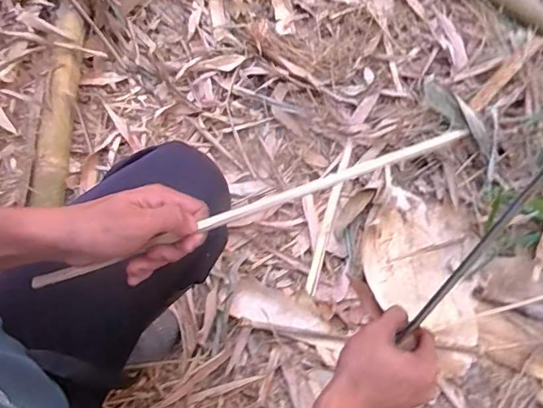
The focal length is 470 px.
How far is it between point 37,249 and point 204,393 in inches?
20.74

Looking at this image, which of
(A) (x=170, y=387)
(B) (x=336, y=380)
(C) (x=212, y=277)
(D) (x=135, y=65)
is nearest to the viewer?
(B) (x=336, y=380)

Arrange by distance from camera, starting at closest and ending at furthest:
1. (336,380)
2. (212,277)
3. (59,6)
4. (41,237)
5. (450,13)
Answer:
1. (41,237)
2. (336,380)
3. (212,277)
4. (59,6)
5. (450,13)

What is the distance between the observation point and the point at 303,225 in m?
0.984

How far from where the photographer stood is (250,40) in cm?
113.0

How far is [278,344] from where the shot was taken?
0.859m

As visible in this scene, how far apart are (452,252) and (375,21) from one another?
593mm

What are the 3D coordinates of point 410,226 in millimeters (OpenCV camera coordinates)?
(305, 50, 1022)

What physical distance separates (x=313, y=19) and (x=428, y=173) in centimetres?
49.2

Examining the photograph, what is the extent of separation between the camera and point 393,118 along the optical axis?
106.8 cm

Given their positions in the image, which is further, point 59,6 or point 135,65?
point 135,65

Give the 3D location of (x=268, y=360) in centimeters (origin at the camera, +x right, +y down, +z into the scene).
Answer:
(-0.5, 28.5, 84.8)

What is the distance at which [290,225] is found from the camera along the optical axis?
97.2 cm

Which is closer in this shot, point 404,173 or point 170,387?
point 170,387

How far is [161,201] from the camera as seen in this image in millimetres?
386

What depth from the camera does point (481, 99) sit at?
1086mm

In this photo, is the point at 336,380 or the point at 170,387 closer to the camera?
the point at 336,380

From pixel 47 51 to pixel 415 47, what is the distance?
0.841 metres

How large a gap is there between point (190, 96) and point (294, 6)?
14.68 inches

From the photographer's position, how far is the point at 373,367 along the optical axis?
0.424 meters

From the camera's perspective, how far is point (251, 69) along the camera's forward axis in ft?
3.642

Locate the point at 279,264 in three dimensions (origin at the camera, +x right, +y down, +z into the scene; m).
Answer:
(0.016, 0.122, 0.939)

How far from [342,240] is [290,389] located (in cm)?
31.3
